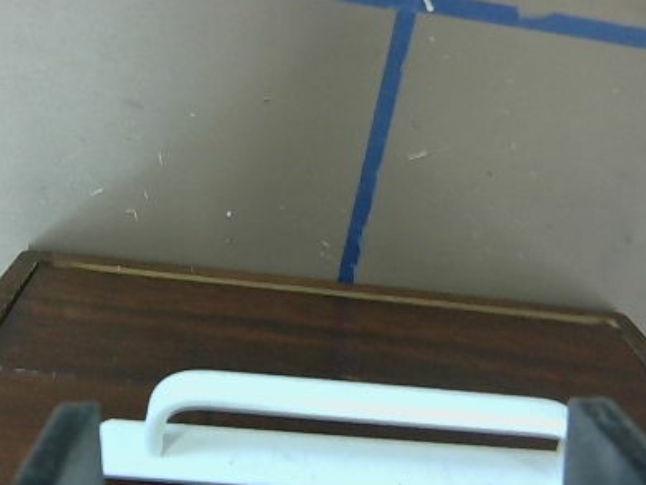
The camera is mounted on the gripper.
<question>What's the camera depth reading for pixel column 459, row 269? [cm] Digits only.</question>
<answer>48.3</answer>
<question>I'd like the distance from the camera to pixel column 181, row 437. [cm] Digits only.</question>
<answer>30.0</answer>
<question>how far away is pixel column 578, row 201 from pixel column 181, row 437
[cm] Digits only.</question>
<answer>29.0</answer>
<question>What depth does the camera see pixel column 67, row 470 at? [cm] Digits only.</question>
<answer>12.1</answer>
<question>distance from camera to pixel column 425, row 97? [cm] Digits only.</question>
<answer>44.4</answer>
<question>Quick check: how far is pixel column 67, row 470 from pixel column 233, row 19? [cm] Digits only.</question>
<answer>33.6</answer>
